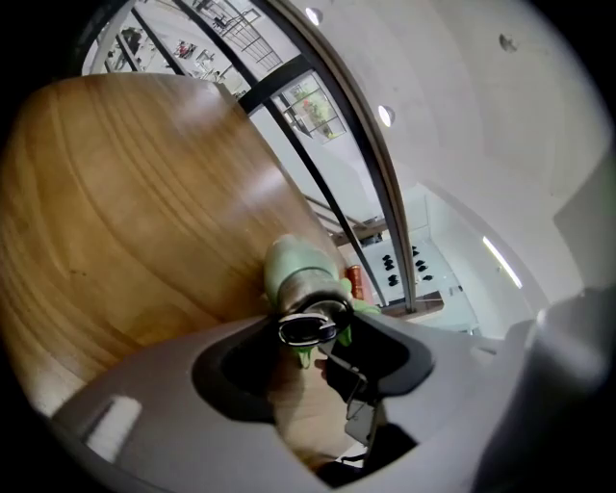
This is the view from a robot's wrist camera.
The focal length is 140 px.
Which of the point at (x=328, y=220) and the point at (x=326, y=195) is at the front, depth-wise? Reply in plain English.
Between the point at (x=328, y=220) and the point at (x=326, y=195), the lens is nearest to the point at (x=326, y=195).
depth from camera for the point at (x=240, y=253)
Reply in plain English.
The camera is separated from the point at (x=240, y=253) by 0.16 metres.
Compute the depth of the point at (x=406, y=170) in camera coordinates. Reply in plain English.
The estimated depth of the point at (x=406, y=170) from the camera is 2.78 metres.
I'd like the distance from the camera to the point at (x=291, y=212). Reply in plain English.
In camera coordinates, the point at (x=291, y=212) has a depth of 0.31 metres.
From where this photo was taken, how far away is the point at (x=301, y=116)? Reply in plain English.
The point at (x=301, y=116) lies at roughly 4.44 metres from the camera.
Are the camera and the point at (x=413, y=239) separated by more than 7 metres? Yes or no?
No
